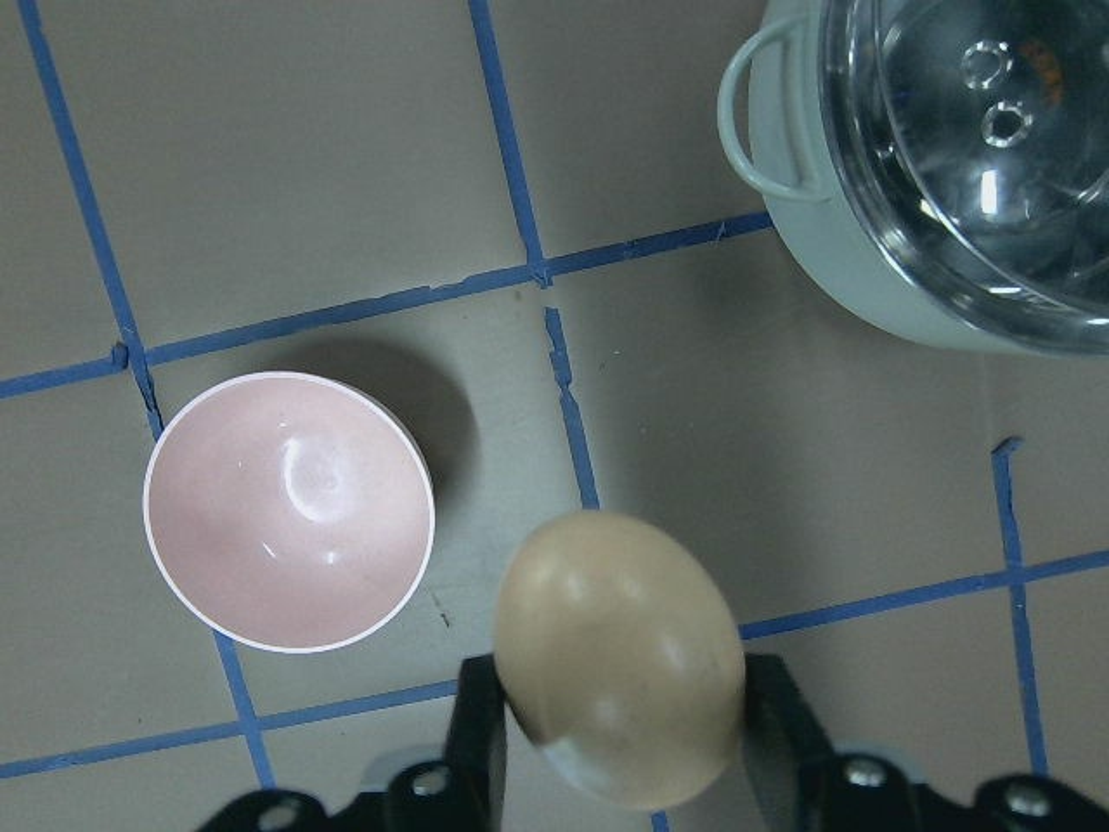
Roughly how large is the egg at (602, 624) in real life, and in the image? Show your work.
Physical span: about 5.7 cm
Endpoints: (551, 521), (689, 797)
Span in the image = sqrt((689 - 551)^2 + (797 - 521)^2) = 309 px
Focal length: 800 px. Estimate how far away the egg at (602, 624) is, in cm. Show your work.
Distance = focal length * physical span / span in the image = 800 * 5.7 / 309 = 14.8 cm
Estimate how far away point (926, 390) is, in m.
0.458
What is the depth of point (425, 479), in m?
0.398
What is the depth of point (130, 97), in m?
0.437
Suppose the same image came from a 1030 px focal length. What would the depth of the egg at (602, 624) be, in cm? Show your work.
Distance = focal length * physical span / span in the image = 1030 * 5.7 / 309 = 19.0 cm
